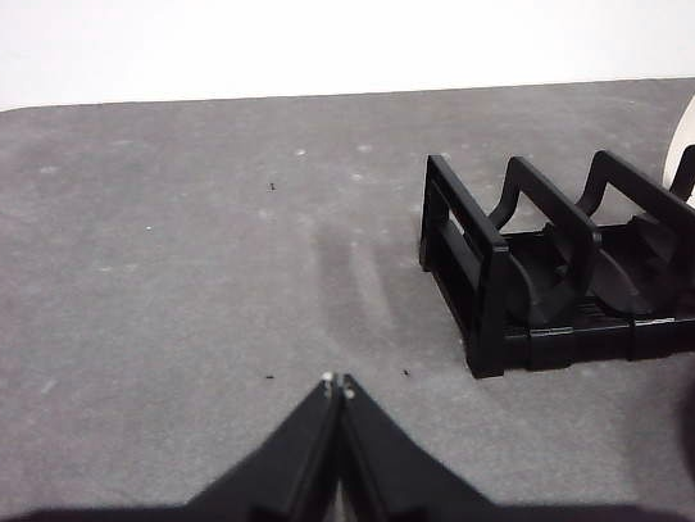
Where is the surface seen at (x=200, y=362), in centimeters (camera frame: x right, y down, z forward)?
(-8.0, 5.5, 31.4)

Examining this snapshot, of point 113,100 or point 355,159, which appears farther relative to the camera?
point 113,100

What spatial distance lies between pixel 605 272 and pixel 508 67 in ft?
1.692

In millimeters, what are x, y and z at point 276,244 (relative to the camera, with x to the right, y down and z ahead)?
(-52, -12, 427)

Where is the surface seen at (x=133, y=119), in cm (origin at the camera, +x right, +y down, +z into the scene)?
(-24.9, -16.5, 68.4)

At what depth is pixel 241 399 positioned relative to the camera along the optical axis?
29.0 cm

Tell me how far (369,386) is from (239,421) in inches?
2.69

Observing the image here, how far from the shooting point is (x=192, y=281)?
38.3cm

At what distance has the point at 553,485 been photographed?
247 mm

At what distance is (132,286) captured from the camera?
1.240ft

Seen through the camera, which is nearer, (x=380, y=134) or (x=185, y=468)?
(x=185, y=468)

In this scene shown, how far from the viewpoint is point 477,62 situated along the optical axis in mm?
784

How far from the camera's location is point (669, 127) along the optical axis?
2.109ft

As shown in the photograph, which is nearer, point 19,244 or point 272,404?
point 272,404

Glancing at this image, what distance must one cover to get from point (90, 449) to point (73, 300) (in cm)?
12.9

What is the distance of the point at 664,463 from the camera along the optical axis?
257 millimetres

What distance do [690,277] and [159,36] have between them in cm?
64.5

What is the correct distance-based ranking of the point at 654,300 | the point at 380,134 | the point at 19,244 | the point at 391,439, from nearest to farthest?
the point at 391,439 < the point at 654,300 < the point at 19,244 < the point at 380,134

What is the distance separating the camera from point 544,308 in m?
0.306

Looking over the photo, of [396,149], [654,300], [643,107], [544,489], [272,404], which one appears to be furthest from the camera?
[643,107]

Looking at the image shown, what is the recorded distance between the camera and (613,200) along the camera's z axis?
48.6cm

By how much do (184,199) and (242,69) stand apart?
320 millimetres

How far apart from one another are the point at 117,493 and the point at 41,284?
19.0 cm
